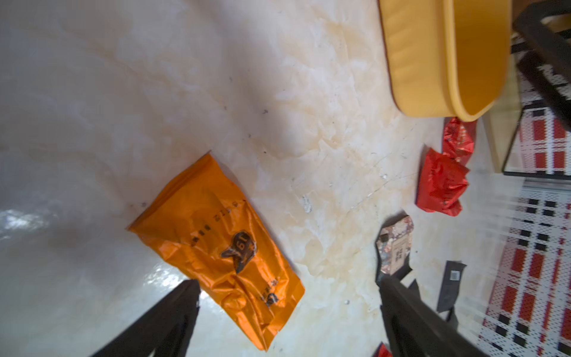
- remaining stroke from fingertips to the smooth glossy yellow plastic tub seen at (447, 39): 13.3 cm
- alignment offset from the gripper axis to the orange tea bag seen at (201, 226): left by 5.2 cm, up by 0.9 cm
- planar gripper move to the smooth glossy yellow plastic tub: right by 13.1 cm, up by 10.8 cm
